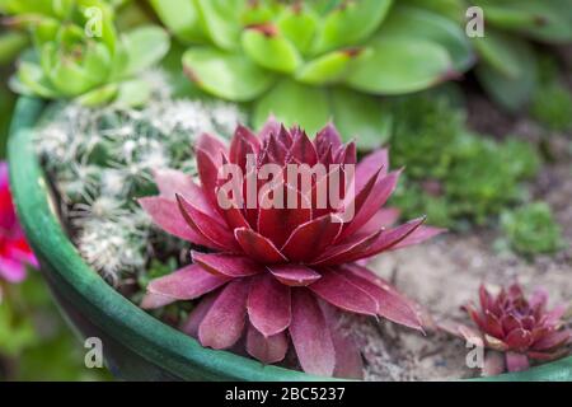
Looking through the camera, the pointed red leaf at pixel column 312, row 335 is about 36.7 centimeters away.
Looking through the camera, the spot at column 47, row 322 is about 60.5 centimeters away.
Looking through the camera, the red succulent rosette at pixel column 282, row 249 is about 36.7 centimeters away.
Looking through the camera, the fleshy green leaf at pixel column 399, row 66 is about 45.2 centimeters away.
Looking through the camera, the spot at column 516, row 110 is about 51.5 centimeters away.
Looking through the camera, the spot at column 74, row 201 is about 42.3 centimeters away.
